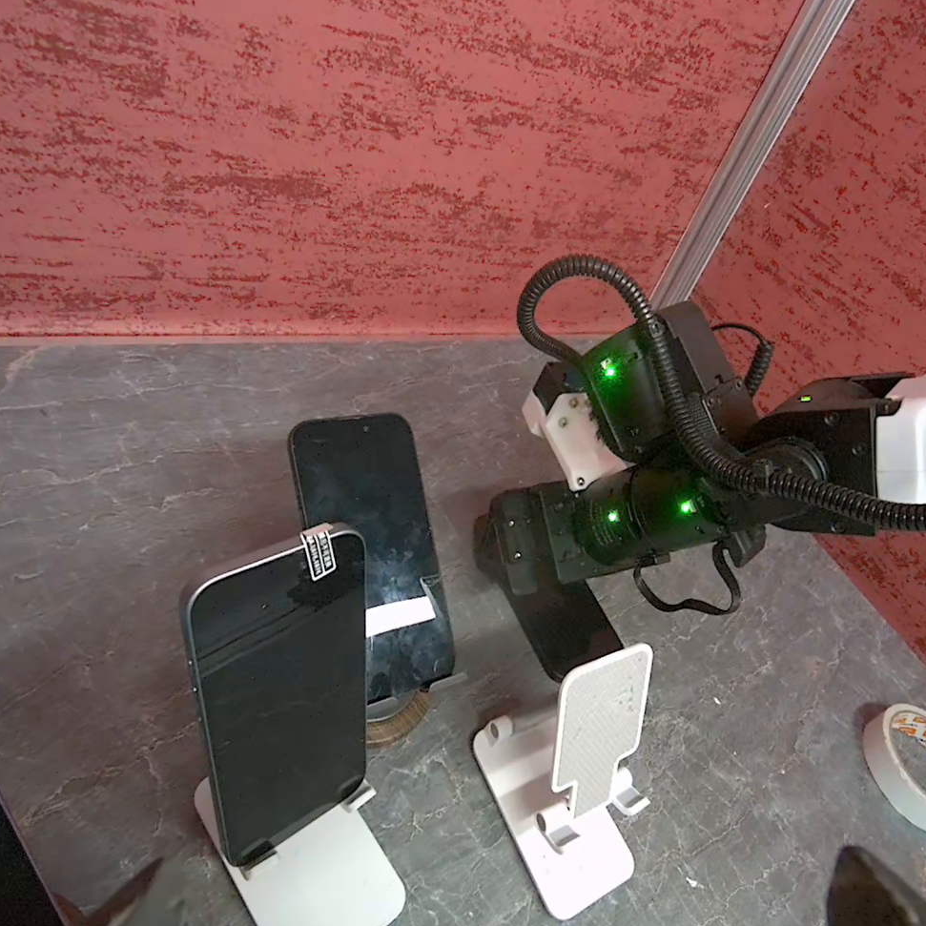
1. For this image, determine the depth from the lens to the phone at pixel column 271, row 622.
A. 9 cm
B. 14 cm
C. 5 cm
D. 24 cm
D
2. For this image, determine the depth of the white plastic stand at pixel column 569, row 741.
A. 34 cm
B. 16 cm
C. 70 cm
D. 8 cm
A
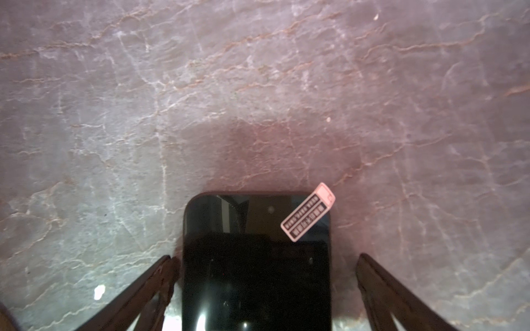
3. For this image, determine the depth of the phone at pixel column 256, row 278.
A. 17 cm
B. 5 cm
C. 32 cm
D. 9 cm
D
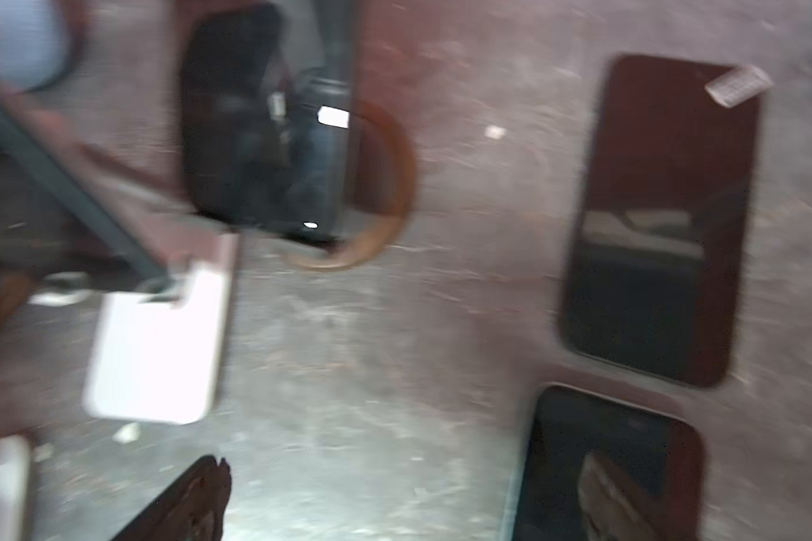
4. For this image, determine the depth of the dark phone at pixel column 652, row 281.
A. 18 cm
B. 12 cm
A
